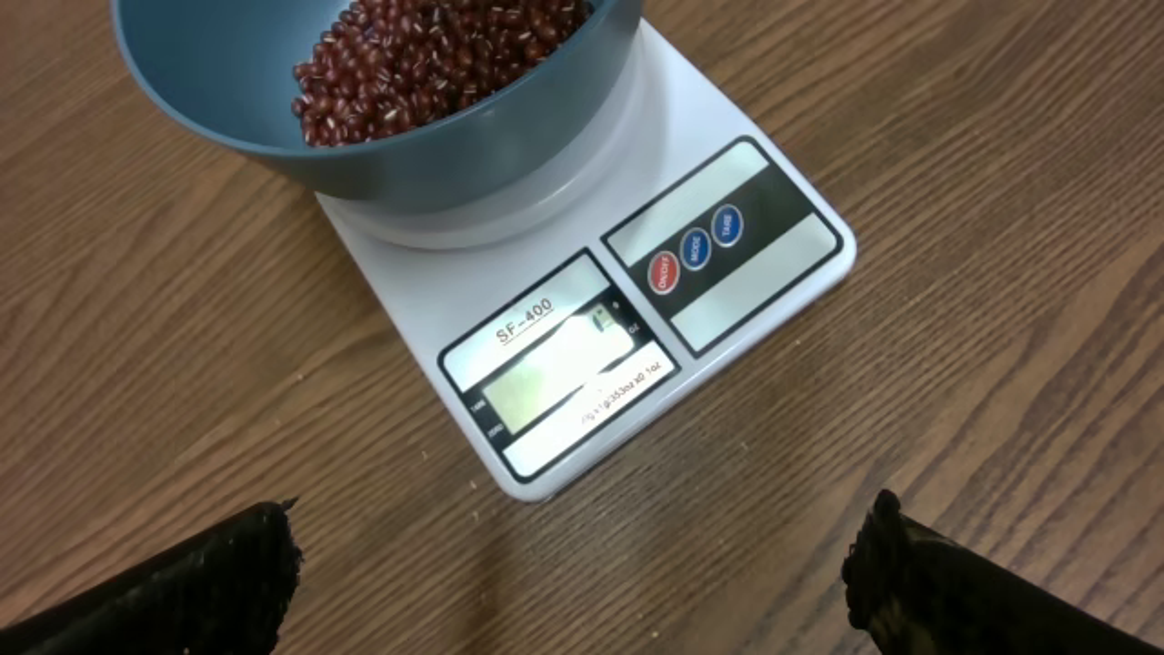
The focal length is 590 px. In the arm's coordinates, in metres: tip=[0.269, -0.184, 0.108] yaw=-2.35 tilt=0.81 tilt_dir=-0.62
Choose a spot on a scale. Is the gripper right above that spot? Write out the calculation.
Scale: at (579, 292)
Where the gripper would land: (634, 539)
Offset right in the picture ~ -0.016 m
Offset up in the picture ~ 0.082 m
Picture right, in the arm's axes = (cos(yaw), sin(yaw)) = (cos(-2.35), sin(-2.35)) = (-0.703, -0.711)
Picture up, in the arm's axes = (-sin(yaw), cos(yaw)) = (0.711, -0.703)
Move = offset right * picture right + offset up * picture up = -0.016 * (-0.703, -0.711) + 0.082 * (0.711, -0.703) = (0.070, -0.046) m
New position = tip + move = (0.269, -0.184) + (0.070, -0.046) = (0.339, -0.230) m
Distance to move = sqrt(0.070**2 + (-0.046)**2) = 0.084 m
Lined up (within 0.02 m)? 0.084 >= 0.02, so no
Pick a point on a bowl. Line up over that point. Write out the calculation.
Bowl: at (211, 51)
Where the gripper would land: (634, 539)
Offset right in the picture ~ -0.134 m
Offset up in the picture ~ 0.153 m
Picture right, in the arm's axes = (cos(yaw), sin(yaw)) = (cos(-2.35), sin(-2.35)) = (-0.703, -0.711)
Picture up, in the arm's axes = (-sin(yaw), cos(yaw)) = (0.711, -0.703)
Move = offset right * picture right + offset up * picture up = -0.134 * (-0.703, -0.711) + 0.153 * (0.711, -0.703) = (0.203, -0.012) m
New position = tip + move = (0.269, -0.184) + (0.203, -0.012) = (0.472, -0.196) m
Distance to move = sqrt(0.203**2 + (-0.012)**2) = 0.203 m
Lined up already (within 0.02 m)? 0.203 >= 0.02, so no
